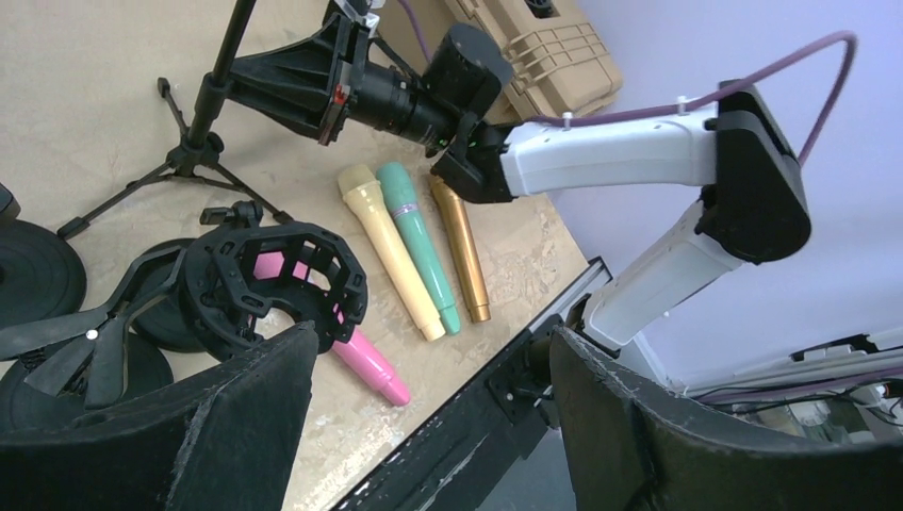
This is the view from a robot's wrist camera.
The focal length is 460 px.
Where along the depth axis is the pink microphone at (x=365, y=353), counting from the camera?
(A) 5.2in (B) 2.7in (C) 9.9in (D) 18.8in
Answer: D
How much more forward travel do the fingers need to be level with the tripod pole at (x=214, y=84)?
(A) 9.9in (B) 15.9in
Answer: A
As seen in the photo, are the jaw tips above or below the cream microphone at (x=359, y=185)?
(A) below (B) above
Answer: A
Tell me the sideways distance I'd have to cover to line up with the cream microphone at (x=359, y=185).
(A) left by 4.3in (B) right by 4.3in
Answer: A
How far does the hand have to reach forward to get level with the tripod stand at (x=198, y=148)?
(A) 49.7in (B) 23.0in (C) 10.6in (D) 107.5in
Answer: C
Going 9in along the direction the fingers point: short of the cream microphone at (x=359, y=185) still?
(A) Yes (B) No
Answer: A
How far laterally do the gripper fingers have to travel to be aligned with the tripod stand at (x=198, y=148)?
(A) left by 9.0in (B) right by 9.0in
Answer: A
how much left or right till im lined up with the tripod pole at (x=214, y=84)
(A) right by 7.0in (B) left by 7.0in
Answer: B
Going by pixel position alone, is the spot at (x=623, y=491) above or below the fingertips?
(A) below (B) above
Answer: A
